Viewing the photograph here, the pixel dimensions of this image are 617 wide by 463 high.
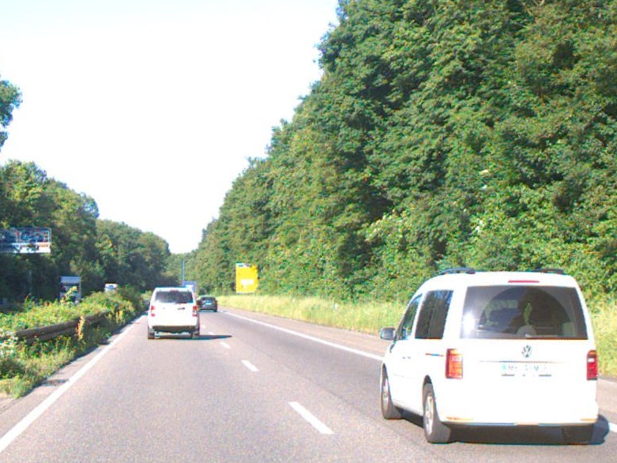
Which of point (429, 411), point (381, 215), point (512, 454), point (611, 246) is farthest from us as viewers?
point (381, 215)

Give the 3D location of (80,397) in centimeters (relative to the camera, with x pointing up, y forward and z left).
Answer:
(-232, 1837, 333)

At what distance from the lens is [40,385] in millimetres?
21061

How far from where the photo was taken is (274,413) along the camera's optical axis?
16.6 metres

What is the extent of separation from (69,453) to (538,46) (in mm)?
30779

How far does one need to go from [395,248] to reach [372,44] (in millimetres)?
10412

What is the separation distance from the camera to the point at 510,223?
45692 mm

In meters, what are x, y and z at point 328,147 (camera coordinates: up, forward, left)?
(4.63, 74.78, -1.13)

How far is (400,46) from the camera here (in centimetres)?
5688

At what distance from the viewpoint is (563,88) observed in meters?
41.7

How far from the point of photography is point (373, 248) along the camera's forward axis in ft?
233

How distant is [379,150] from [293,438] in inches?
2138

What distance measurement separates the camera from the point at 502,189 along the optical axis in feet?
158

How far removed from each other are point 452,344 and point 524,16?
33801 millimetres

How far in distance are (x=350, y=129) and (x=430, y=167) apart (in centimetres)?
512

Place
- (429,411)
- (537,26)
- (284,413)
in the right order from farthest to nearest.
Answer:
(537,26)
(284,413)
(429,411)

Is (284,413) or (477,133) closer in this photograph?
(284,413)

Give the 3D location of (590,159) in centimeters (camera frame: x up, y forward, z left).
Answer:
(205, 3945, -843)

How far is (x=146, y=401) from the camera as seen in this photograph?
59.3ft

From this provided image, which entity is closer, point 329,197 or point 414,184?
point 414,184

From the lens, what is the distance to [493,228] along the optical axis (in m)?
47.7

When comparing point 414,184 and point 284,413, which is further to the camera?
point 414,184

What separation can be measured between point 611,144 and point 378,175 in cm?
3201
